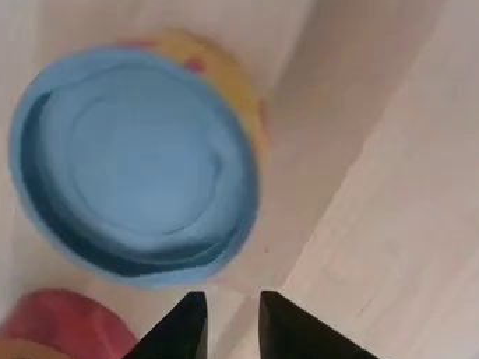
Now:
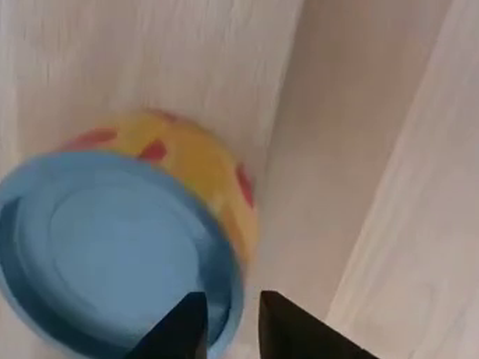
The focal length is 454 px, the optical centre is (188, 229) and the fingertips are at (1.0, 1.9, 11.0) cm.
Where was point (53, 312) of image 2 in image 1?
[62, 216]
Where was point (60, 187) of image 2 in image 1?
[94, 88]
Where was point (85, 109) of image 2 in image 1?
[110, 22]
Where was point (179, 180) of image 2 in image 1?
[220, 95]
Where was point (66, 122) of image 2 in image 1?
[89, 31]
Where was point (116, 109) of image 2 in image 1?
[142, 26]
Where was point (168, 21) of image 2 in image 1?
out of view
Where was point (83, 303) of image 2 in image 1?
[91, 213]
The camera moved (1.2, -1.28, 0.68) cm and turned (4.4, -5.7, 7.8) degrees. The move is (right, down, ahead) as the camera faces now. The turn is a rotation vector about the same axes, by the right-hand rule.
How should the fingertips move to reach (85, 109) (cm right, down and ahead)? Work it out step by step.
Match in image 1: (110, 22)
Lens distortion: small
With the camera's turn undone = (110, 22) rotated by (-4.4, 5.7, -7.8) degrees = (134, 74)
Parallax in x = 134 − 85 = 49 px
Pixels from centre = 134 − 188 = -54 px
Depth = (focal length × move right − pixels from centre × move ahead) ÷ parallax = (454 × 1.2 − (-54) × 0.68) ÷ 49 = (544.8 − (-36.72)) ÷ 49 = 581.52 ÷ 49 = 11.9 cm
Right of the camera = (x − centre x) × depth ÷ focal length = (85 − 188) × 11.9 ÷ 454 = -2.7 cm
Down from the camera = (y − centre y) × depth ÷ focal length = (109 − 229) × 11.9 ÷ 454 = -3.1 cm
Offset = (right, down, depth) − fingertips = (-2.7, -3.1, 11.9) − (1.0, 1.9, 11.0) = (-3.7, -5.0, 0.9) cm
Between the fingers? no
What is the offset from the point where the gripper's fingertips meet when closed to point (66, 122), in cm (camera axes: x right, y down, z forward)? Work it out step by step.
Match in image 1: (89, 31)
Lens distortion: small
With the camera's turn undone = (89, 31) rotated by (-4.4, 5.7, -7.8) degrees = (115, 86)
Parallax in x = 115 − 66 = 49 px
Pixels from centre = 115 − 188 = -73 px
Depth = (focal length × move right − pixels from centre × move ahead) ÷ parallax = (454 × 1.2 − (-73) × 0.68) ÷ 49 = (544.8 − (-49.64)) ÷ 49 = 594.44 ÷ 49 = 12.1 cm
Right of the camera = (x − centre x) × depth ÷ focal length = (66 − 188) × 12.1 ÷ 454 = -3.3 cm
Down from the camera = (y − centre y) × depth ÷ focal length = (122 − 229) × 12.1 ÷ 454 = -2.9 cm
Offset = (right, down, depth) − fingertips = (-3.3, -2.9, 12.1) − (1.0, 1.9, 11.0) = (-4.3, -4.8, 1.1) cm
Between the fingers? no
